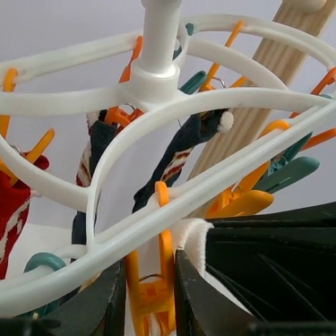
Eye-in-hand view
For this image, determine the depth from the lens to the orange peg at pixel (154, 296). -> about 14 centimeters
